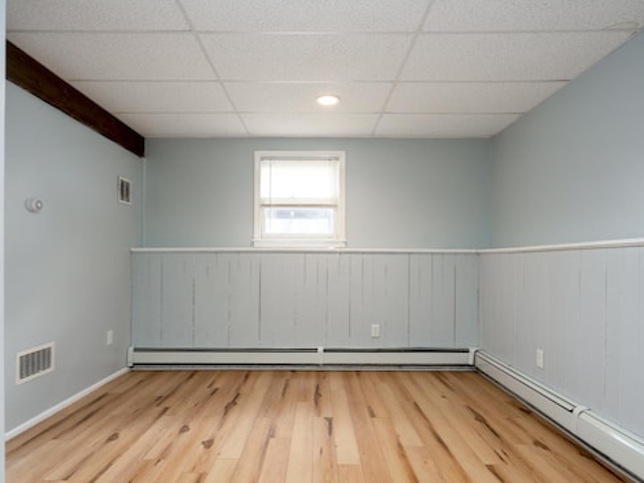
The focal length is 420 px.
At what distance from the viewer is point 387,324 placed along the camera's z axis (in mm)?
4138

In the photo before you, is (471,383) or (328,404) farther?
(471,383)

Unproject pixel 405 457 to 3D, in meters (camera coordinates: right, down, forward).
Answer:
(0.44, 1.14, 2.21)

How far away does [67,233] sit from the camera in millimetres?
2894

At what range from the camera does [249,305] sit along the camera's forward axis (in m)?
4.07

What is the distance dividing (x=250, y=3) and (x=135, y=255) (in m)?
2.78

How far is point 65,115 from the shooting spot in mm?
2889

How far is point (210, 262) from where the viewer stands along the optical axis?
4.08m

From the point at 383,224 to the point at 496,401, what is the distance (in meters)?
1.88

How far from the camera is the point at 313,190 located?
4.32 metres

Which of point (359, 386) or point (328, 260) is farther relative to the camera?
point (328, 260)

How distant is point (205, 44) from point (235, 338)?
103 inches

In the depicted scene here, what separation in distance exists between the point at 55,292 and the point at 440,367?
336 cm

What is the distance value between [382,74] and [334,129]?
121 cm

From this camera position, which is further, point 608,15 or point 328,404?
point 328,404

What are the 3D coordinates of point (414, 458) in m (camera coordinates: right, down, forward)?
(0.48, 1.14, 2.20)

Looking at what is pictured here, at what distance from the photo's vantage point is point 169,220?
4206 millimetres

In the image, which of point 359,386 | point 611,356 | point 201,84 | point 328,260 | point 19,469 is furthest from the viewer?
point 328,260

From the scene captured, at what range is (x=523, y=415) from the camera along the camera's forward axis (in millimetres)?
2935

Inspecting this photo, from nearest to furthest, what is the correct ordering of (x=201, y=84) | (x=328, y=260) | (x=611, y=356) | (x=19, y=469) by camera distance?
(x=19, y=469) < (x=611, y=356) < (x=201, y=84) < (x=328, y=260)

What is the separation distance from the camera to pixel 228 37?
92.9 inches

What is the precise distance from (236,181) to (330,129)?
106 centimetres

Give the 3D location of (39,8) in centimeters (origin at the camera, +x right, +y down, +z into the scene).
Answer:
(-140, -115, 204)
